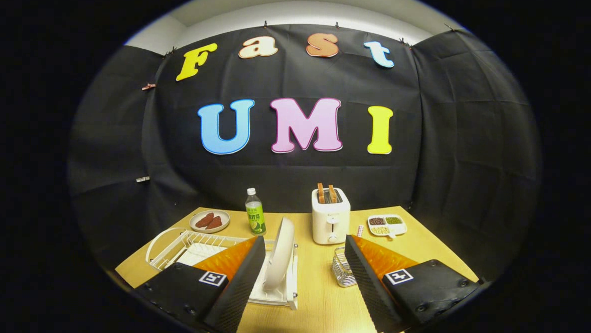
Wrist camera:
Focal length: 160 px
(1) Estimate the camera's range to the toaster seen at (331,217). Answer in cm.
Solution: 46.1 centimeters
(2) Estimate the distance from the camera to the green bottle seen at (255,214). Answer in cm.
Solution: 54.4 centimeters
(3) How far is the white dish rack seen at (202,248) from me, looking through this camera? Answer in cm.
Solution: 43.9 centimeters
